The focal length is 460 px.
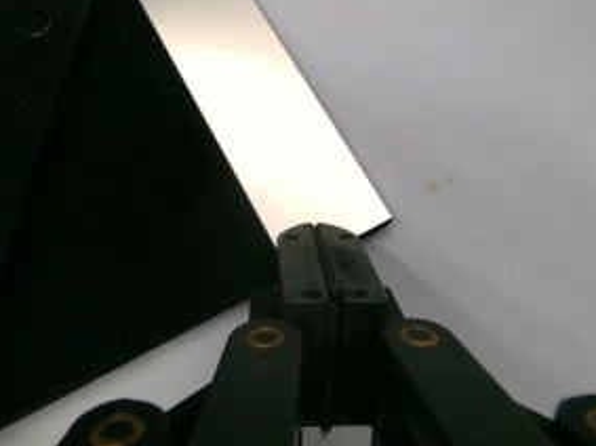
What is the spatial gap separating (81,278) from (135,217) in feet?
0.064

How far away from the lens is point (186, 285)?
10.9cm

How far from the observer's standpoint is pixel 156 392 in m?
0.105

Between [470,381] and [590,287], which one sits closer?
[470,381]

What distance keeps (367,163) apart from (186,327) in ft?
0.205

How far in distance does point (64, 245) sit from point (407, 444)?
0.088 metres

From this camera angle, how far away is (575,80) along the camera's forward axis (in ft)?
0.432

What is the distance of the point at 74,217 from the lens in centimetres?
11.1

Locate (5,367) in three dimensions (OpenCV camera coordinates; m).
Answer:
(-0.067, 0.033, 0.100)

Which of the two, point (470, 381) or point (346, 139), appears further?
point (346, 139)

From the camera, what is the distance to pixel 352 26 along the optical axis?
134 millimetres

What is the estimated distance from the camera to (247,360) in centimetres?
6.4

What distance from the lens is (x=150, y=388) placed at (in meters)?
0.105

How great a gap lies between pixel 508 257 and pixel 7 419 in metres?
0.124

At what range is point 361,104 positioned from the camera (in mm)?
127

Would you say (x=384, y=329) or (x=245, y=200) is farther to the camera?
(x=245, y=200)

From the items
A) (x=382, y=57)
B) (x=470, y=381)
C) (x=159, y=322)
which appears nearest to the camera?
(x=470, y=381)

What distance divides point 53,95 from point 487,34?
12.1 centimetres

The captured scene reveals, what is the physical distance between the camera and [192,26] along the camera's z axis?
5.10 inches

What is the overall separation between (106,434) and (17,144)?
8.7 centimetres

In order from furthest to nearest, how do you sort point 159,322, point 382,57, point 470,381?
point 382,57
point 159,322
point 470,381

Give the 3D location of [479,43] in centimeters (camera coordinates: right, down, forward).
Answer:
(5.2, -5.2, 13.4)

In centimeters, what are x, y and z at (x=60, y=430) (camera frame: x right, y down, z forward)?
(-5.5, 4.8, 10.2)
